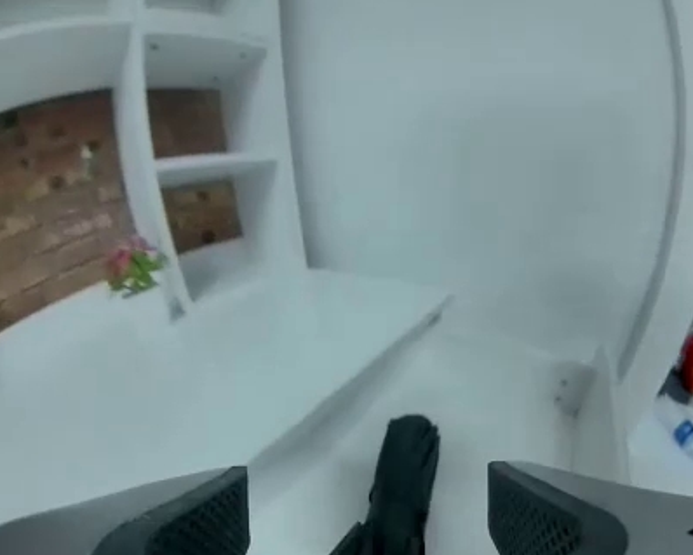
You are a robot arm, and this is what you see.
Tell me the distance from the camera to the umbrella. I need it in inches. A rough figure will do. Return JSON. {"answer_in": 6}
